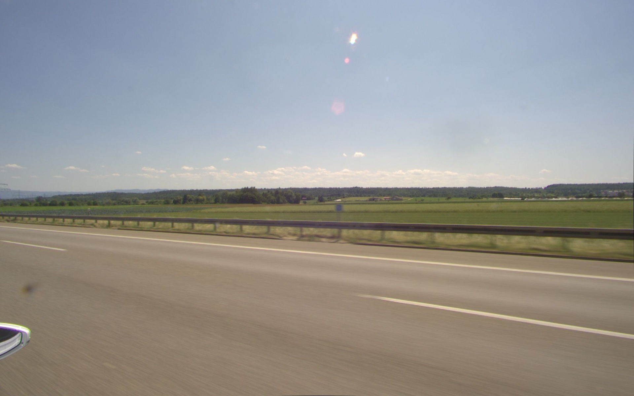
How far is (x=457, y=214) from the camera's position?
5641cm

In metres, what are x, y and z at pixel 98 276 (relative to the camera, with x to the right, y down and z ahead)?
(-4.85, 1.55, 7.18)

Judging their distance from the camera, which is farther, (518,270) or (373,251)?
(373,251)

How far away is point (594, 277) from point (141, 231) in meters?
20.9

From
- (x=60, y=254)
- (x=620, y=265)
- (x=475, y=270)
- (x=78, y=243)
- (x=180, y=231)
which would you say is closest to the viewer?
(x=475, y=270)

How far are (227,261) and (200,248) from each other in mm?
3398

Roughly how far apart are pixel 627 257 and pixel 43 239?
22252 millimetres

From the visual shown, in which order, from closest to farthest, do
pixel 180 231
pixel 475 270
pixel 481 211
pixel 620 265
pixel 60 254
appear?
1. pixel 475 270
2. pixel 620 265
3. pixel 60 254
4. pixel 180 231
5. pixel 481 211

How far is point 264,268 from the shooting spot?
806 cm

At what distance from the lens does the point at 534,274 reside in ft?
23.8

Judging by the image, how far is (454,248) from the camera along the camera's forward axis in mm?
11017

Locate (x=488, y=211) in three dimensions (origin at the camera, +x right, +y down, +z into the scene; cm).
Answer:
(3178, 128, 6016)

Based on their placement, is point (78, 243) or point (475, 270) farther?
point (78, 243)

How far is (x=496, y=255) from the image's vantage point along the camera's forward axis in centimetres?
1004

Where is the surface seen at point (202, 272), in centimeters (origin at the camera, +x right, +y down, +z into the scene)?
(-269, 154, 759)

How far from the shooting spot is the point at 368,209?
72.9 metres

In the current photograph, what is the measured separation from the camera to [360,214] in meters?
63.5

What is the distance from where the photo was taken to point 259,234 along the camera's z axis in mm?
16049

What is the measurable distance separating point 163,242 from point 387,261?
9997mm

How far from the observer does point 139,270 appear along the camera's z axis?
7.73 meters

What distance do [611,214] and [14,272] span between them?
6151 cm

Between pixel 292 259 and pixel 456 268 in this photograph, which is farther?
pixel 292 259

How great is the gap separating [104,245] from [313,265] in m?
9.38
